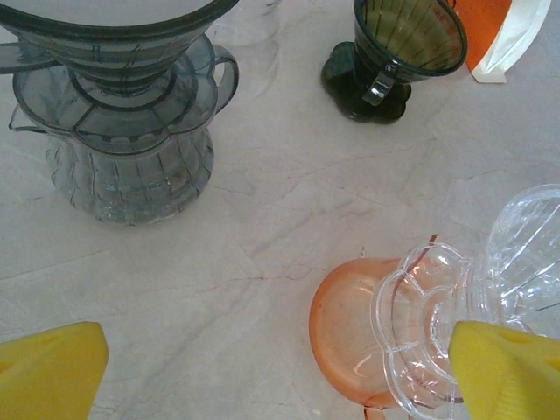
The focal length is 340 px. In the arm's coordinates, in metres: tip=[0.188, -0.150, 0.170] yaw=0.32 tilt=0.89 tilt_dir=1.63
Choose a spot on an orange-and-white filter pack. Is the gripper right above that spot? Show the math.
Orange-and-white filter pack: at (500, 33)
Where the gripper would land: (206, 350)
Gap right in the image ≈ 0.289 m
Gap up in the image ≈ 0.320 m
Image right, in the arm's axes = (cos(yaw), sin(yaw)) = (cos(0.32), sin(0.32)) = (0.949, 0.315)
Image up, in the arm's axes = (-sin(yaw), cos(yaw)) = (-0.315, 0.949)
Move = gap right × image right + gap up × image up = 0.289 × (0.949, 0.315) + 0.320 × (-0.315, 0.949) = (0.173, 0.395) m
Target = tip + move = (0.188, -0.150) + (0.173, 0.395) = (0.361, 0.245) m
Distance to move = √(0.173² + 0.395²) = 0.431 m
Lined up (within 0.02 m)? 0.431 ≥ 0.02, so no
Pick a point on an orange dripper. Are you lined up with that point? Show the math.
Orange dripper: at (350, 328)
Where the gripper would land: (206, 350)
Gap right in the image ≈ 0.106 m
Gap up in the image ≈ 0.015 m
Image right, in the arm's axes = (cos(yaw), sin(yaw)) = (cos(0.32), sin(0.32)) = (0.949, 0.315)
Image up, in the arm's axes = (-sin(yaw), cos(yaw)) = (-0.315, 0.949)
Move = gap right × image right + gap up × image up = 0.106 × (0.949, 0.315) + 0.015 × (-0.315, 0.949) = (0.096, 0.048) m
Target = tip + move = (0.188, -0.150) + (0.096, 0.048) = (0.284, -0.102) m
Distance to move = √(0.096² + 0.048²) = 0.107 m
Lined up (within 0.02 m)? 0.107 ≥ 0.02, so no
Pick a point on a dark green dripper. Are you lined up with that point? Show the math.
Dark green dripper: at (404, 48)
Where the gripper would land: (206, 350)
Gap right in the image ≈ 0.162 m
Gap up in the image ≈ 0.267 m
Image right, in the arm's axes = (cos(yaw), sin(yaw)) = (cos(0.32), sin(0.32)) = (0.949, 0.315)
Image up, in the arm's axes = (-sin(yaw), cos(yaw)) = (-0.315, 0.949)
Move = gap right × image right + gap up × image up = 0.162 × (0.949, 0.315) + 0.267 × (-0.315, 0.949) = (0.070, 0.304) m
Target = tip + move = (0.188, -0.150) + (0.070, 0.304) = (0.258, 0.154) m
Distance to move = √(0.070² + 0.304²) = 0.312 m
Lined up (within 0.02 m)? 0.312 ≥ 0.02, so no
